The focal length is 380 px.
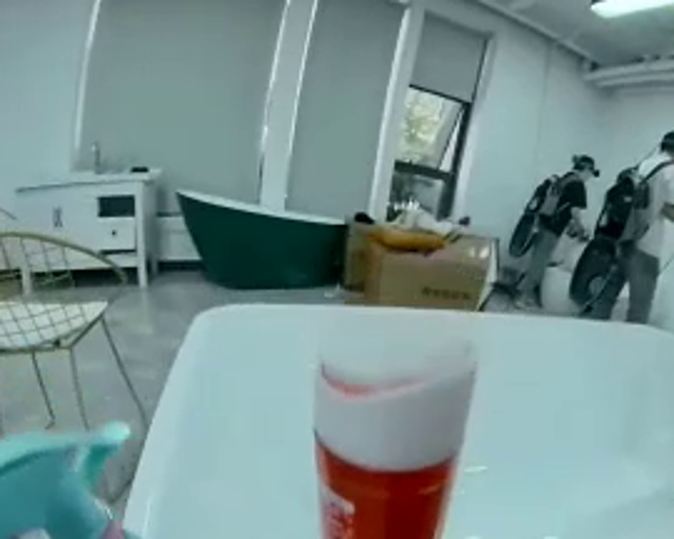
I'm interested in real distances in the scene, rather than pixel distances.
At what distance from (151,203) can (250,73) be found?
1.251m

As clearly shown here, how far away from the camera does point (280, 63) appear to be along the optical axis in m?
3.192

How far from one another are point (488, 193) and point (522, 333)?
3153mm

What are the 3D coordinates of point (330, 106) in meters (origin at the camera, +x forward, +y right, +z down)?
(3.371, -0.096, -1.379)

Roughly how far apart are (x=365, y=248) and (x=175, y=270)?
1590 millimetres

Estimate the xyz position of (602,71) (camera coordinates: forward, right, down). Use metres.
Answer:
(3.178, 2.378, -2.182)

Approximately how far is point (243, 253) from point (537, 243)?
2361 millimetres

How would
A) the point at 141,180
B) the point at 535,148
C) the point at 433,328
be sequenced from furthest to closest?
the point at 535,148, the point at 141,180, the point at 433,328

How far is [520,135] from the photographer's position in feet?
11.722

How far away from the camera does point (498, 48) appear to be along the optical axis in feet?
10.947

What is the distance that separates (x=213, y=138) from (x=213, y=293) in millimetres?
1314

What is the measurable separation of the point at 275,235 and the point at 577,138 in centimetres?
324.2

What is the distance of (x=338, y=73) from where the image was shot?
3317mm

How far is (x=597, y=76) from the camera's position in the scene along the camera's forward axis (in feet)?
10.724

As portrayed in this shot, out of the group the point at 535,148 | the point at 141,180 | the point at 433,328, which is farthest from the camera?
the point at 535,148

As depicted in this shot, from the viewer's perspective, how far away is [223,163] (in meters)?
3.334

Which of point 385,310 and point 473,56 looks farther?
point 473,56

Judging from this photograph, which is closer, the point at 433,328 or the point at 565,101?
the point at 433,328

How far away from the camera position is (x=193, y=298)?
2648mm

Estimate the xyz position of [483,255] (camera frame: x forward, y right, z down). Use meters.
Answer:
(2.442, 0.946, -0.125)

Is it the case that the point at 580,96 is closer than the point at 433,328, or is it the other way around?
the point at 433,328

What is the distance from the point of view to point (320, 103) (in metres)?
3.352

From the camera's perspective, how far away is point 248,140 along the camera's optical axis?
333.1 cm
